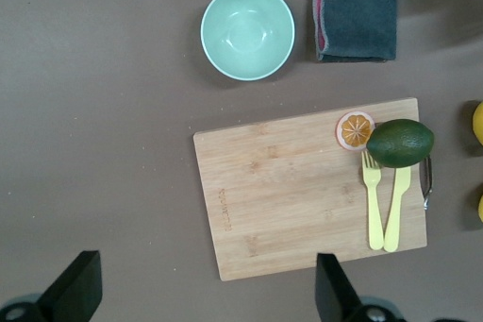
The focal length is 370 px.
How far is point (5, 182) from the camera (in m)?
0.548
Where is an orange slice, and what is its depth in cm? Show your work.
Location: (357, 125)
Edge pixels: (345, 147), (362, 111)
Size in the image = √((362 − 345)² + (147 − 111)²) = 40 px
Physical size ≈ 5.7 cm
Depth = focal length × physical size ÷ size in the image = 370 × 5.7 ÷ 40 = 52.7 cm
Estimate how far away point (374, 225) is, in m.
0.555
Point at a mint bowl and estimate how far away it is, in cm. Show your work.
Location: (247, 25)
Edge pixels: (201, 32), (293, 32)
Size in the image = 293 − 201 = 92 px
Physical size ≈ 11.9 cm
Depth = focal length × physical size ÷ size in the image = 370 × 11.9 ÷ 92 = 47.9 cm
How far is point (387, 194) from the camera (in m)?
0.549
